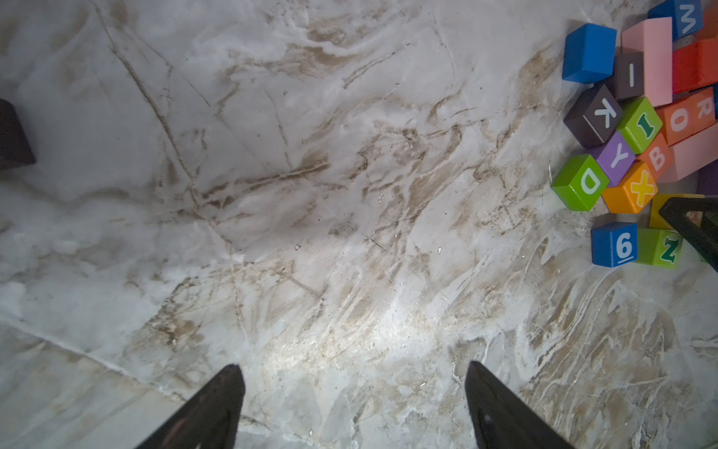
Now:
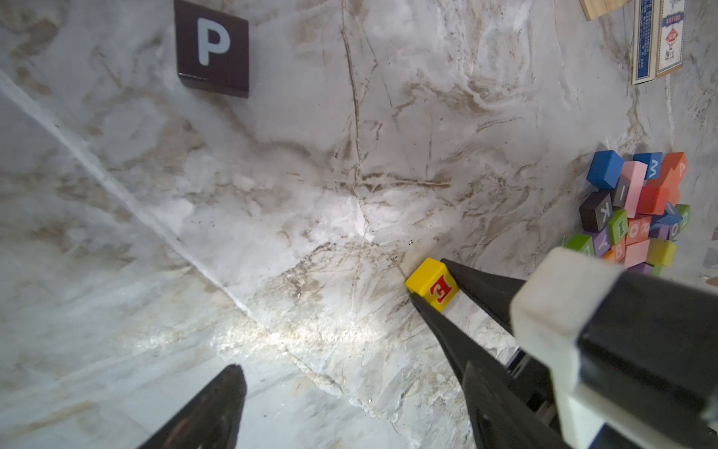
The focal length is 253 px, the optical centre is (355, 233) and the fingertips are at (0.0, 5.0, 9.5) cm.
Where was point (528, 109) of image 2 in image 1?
[418, 28]
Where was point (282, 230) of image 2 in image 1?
[128, 281]
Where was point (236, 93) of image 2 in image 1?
[20, 163]
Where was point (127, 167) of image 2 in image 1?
out of view
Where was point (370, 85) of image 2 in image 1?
[172, 92]
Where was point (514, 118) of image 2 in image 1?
[398, 48]
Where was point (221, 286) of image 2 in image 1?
[84, 352]
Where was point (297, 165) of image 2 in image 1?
[119, 210]
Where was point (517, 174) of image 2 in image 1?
[432, 116]
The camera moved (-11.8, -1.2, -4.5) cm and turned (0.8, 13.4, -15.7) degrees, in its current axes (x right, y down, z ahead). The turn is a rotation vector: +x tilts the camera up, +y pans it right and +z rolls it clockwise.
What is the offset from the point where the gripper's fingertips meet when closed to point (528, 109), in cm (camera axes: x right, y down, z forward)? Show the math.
In image 1: (418, 28)
Lens distortion: small
Corrected for the turn = (418, 28) rotated by (-0.8, -13.4, 15.7) degrees = (407, 60)
Parallax in x = 407 - 528 = -121 px
Pixels from centre = 407 - 355 = 52 px
Depth = (focal length * move right - pixels from centre * move ahead) / parallax = (253 * (-11.8) - 52 * (-4.5)) / (-121) = (-2985.4 - (-234)) / (-121) = -2751.4 / (-121) = 22.7 cm
Right of the camera: about 15.6 cm
Down from the camera: about -10.5 cm
From the fingertips = (right, down, depth) - fingertips = (15.6, -10.5, 22.7) - (0.0, 5.0, 9.5) = (15.6, -15.5, 13.2) cm
Between the fingers? no
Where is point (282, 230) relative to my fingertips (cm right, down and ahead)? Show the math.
In image 1: (128, 281)
Lens distortion: small
Corrected for the turn = (128, 281) rotated by (-0.8, -13.4, 15.7) degrees = (-18, 207)
Parallax in x = -18 - 282 = -300 px
Pixels from centre = -18 - 355 = -373 px
Depth = (focal length * move right - pixels from centre * move ahead) / parallax = (253 * (-11.8) - (-373) * (-4.5)) / (-300) = (-2985.4 - 1678.5) / (-300) = -4663.9 / (-300) = 15.5 cm
Right of the camera = (x - centre x) * depth / focal length = (282 - 355) * 15.5 / 253 = -4.5 cm
Down from the camera = (y - centre y) * depth / focal length = (230 - 233) * 15.5 / 253 = -0.2 cm
From the fingertips = (right, down, depth) - fingertips = (-4.5, -0.2, 15.5) - (0.0, 5.0, 9.5) = (-4.5, -5.2, 6.0) cm
Between the fingers? no
